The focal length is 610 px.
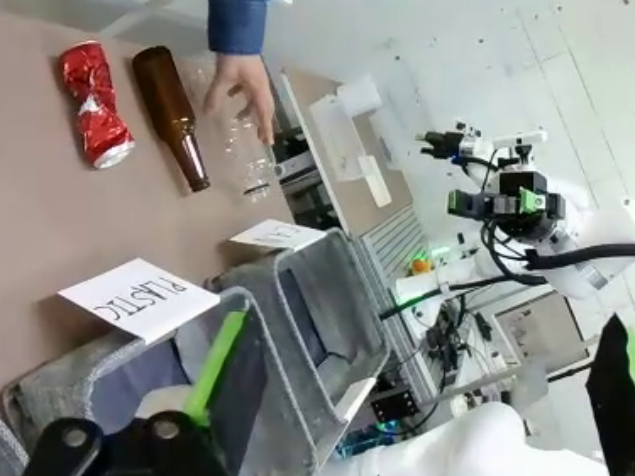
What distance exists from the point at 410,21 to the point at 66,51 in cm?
252.3

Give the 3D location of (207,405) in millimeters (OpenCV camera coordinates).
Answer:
(-21, 31, 109)

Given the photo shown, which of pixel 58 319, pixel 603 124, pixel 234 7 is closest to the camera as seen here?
pixel 58 319

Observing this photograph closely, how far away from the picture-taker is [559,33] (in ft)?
8.715

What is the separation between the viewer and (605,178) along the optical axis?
2.735m

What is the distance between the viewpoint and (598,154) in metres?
2.722

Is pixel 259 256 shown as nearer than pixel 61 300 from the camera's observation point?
No

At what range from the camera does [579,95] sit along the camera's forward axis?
268.9 cm

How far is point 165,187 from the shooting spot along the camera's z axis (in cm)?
67.4

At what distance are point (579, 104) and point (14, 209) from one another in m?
2.771

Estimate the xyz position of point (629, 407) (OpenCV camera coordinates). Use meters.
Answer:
(0.061, 0.035, 0.108)

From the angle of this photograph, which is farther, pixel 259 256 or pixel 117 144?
pixel 259 256

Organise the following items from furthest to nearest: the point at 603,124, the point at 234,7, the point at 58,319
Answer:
the point at 603,124 > the point at 234,7 > the point at 58,319

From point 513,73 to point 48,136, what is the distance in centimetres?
263.2

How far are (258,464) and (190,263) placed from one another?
0.228m

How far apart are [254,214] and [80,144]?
0.342 meters

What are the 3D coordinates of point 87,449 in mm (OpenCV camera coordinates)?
(-38, 35, 92)

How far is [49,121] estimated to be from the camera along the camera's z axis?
1.727 feet

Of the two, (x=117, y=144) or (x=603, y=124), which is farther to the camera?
(x=603, y=124)

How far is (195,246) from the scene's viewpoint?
68.5 centimetres

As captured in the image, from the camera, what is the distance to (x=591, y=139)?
2715 millimetres

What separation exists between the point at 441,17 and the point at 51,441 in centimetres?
298.0

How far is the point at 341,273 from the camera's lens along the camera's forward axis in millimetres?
932
